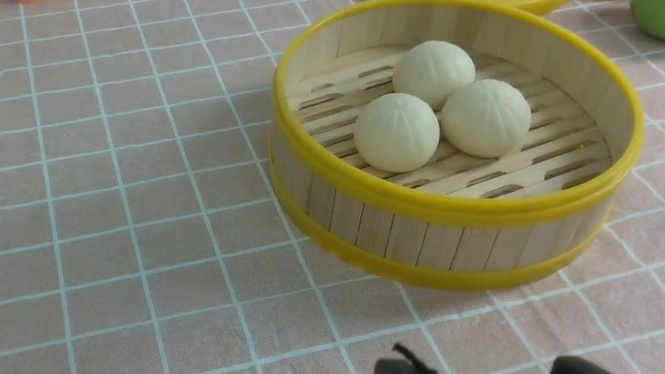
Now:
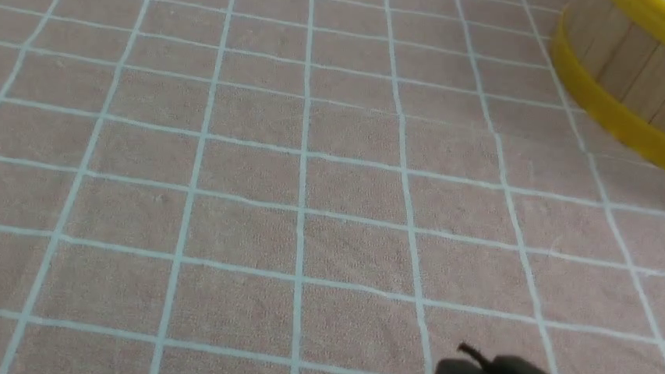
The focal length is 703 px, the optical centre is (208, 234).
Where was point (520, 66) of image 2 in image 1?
[246, 208]
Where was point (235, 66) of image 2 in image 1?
out of view
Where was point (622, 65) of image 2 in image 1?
[319, 202]
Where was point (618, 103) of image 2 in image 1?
[328, 231]
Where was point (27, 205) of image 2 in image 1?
out of view
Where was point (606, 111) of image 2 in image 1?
[323, 238]
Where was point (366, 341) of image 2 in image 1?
out of view
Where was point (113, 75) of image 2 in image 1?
out of view
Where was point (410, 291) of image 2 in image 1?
out of view
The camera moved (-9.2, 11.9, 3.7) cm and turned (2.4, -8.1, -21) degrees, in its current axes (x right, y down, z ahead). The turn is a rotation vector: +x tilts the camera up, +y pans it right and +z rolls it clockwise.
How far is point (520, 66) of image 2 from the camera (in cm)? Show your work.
Match in image 1: (246, 208)
Lens distortion: small
Without the rotation = (246, 208) rotated by (-2.4, 8.1, 21) degrees = (346, 271)
Shift in y = 271 - 66 = 205 px
Pixels from centre = 271 - 234 = 37 px
Depth = (focal length * move down - pixels from centre * move ahead) / shift = (703 * 11.9 - 37 * 3.7) / 205 = (8365.7 - 136.9) / 205 = 8228.8 / 205 = 40.1 cm
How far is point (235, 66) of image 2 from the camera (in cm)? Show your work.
Match in image 1: out of view, so can't triangulate
Estimated depth ≈ 37.0 cm
